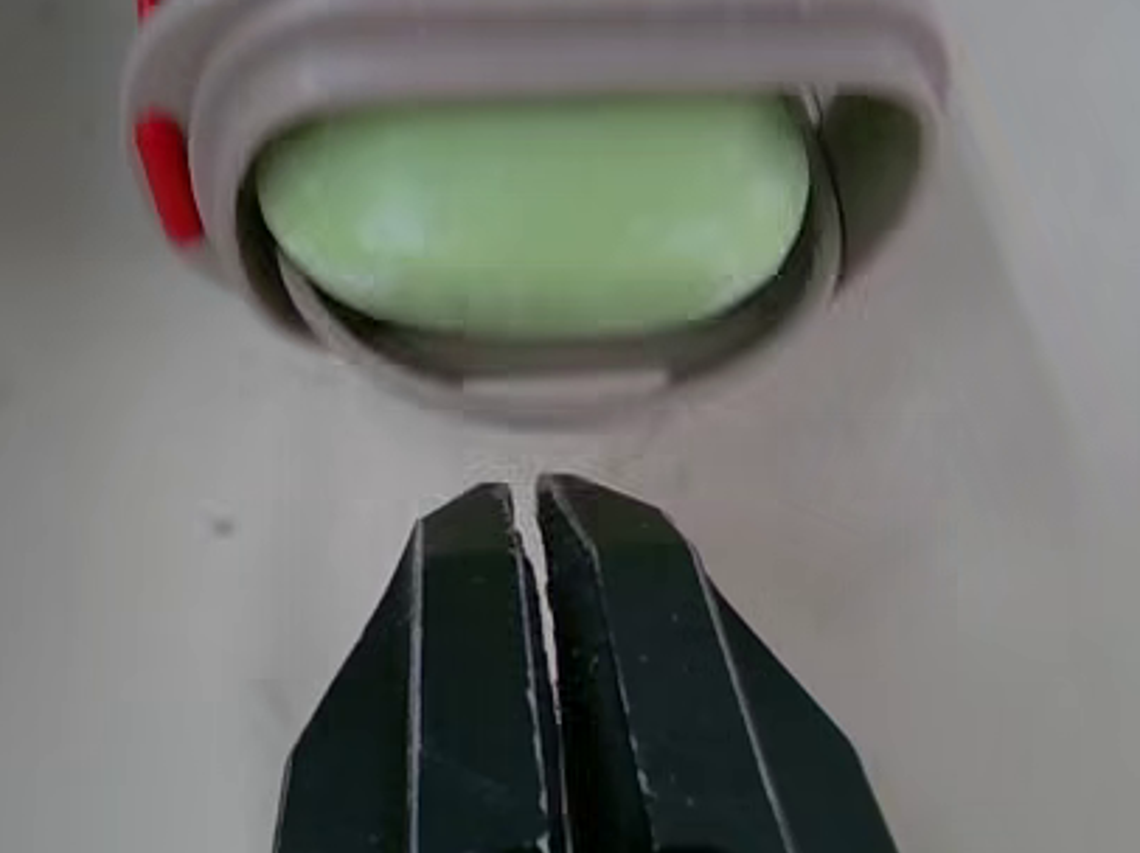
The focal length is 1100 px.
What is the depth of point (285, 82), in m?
0.079
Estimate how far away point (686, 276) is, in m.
0.080
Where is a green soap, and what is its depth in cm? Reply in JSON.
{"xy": [591, 217], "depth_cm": 7.9}
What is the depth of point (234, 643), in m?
0.128
